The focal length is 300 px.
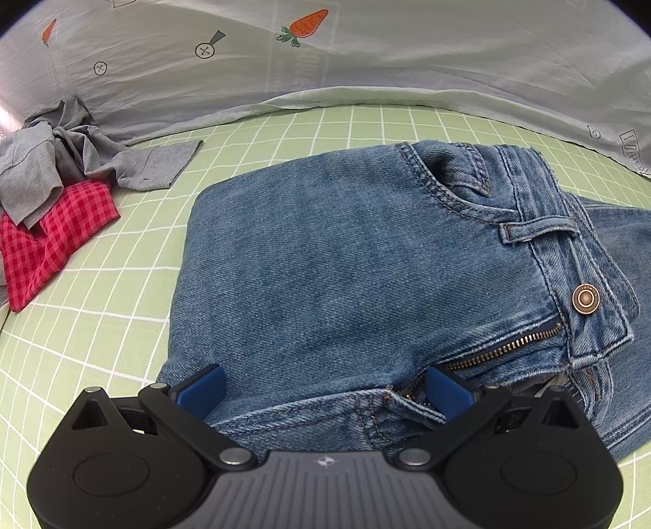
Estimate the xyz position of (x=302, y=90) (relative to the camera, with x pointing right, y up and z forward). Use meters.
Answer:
(-0.030, 0.281, 0.341)

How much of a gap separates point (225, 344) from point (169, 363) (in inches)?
1.40

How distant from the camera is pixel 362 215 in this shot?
0.16 metres

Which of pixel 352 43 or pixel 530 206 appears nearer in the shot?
pixel 530 206

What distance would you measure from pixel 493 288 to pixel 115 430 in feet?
0.53

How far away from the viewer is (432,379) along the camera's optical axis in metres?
0.12

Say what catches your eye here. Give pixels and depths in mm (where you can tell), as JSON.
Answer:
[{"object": "button", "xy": [585, 299], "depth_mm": 118}, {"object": "red checked cloth", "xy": [48, 240]}, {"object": "grey garment", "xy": [81, 163], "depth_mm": 290}, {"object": "zipper", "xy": [505, 346], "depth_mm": 121}]

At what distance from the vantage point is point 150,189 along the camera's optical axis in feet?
0.96

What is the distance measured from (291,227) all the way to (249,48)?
0.31m

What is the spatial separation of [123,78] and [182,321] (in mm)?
429

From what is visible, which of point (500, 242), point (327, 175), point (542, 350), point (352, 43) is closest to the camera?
point (542, 350)

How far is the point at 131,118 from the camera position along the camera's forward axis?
352mm

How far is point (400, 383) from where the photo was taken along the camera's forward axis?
0.390 ft

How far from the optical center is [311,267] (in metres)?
0.15

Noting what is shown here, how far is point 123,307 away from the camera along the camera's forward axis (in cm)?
20.9

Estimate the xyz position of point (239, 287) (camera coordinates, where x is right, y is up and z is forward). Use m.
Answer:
(-0.045, 0.006, 0.156)

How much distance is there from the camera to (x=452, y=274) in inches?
5.55

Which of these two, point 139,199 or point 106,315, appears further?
point 139,199
